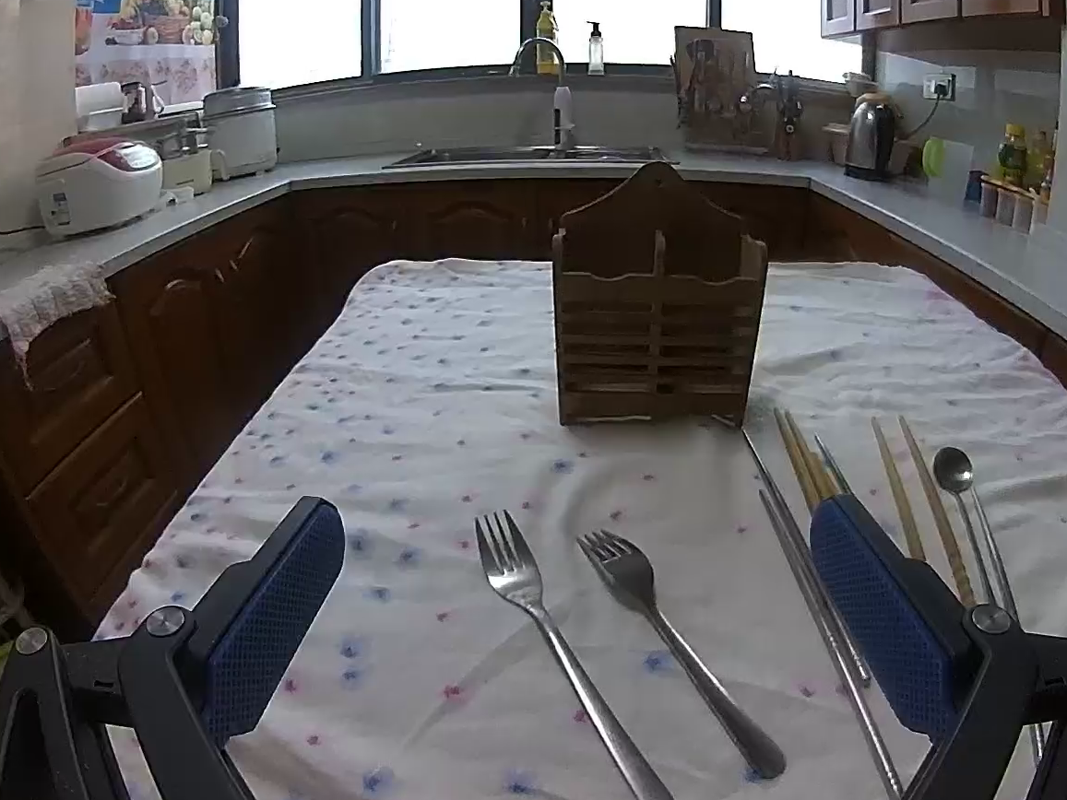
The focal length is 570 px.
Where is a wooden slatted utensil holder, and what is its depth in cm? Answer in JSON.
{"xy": [658, 274], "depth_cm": 37.5}
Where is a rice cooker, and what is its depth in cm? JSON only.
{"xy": [120, 194], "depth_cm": 94.6}
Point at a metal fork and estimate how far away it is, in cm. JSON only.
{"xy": [510, 565], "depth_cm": 28.7}
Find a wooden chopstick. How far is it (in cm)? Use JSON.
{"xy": [899, 494], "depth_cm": 32.9}
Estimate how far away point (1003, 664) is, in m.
0.050
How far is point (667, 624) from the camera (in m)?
0.251
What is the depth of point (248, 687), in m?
0.063
